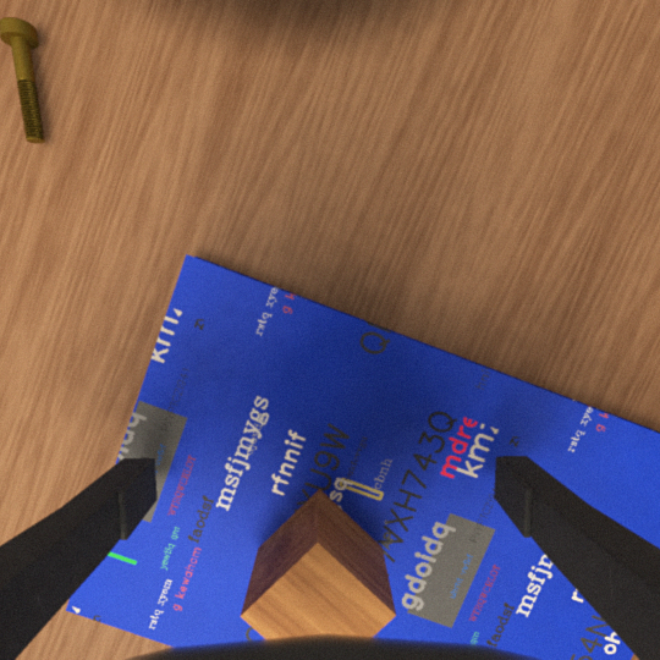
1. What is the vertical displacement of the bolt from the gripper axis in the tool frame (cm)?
Should be 11.8 centimeters up.
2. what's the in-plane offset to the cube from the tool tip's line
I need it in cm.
Just 0.2 centimeters left and 1.8 centimeters down.
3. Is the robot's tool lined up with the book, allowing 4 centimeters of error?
Yes.
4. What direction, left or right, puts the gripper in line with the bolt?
Left for the bolt.
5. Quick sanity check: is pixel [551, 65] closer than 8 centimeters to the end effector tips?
No.
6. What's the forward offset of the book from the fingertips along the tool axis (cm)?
The book is 1.0 centimeters ahead.
